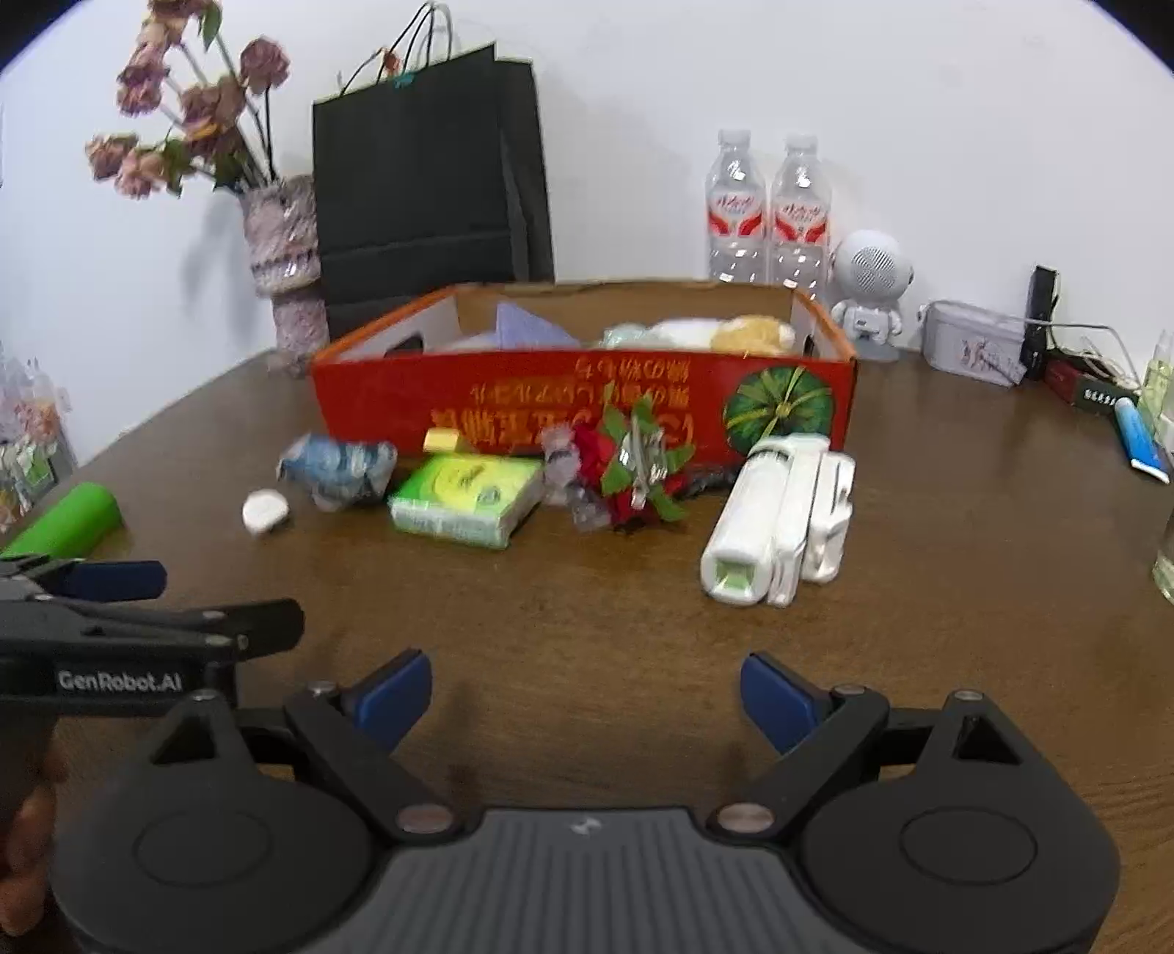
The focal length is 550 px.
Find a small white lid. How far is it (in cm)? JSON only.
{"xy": [264, 509], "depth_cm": 27.0}
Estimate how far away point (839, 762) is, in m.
0.07
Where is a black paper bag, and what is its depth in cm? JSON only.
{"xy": [426, 176], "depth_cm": 44.5}
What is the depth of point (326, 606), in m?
0.22
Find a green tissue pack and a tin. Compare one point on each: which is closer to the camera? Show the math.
Green tissue pack: at (469, 496), depth ≈ 25.0 cm
Tin: at (971, 340), depth ≈ 42.8 cm
Depths: 25.0 < 42.8
Closer to the camera: green tissue pack
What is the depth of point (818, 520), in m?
0.20
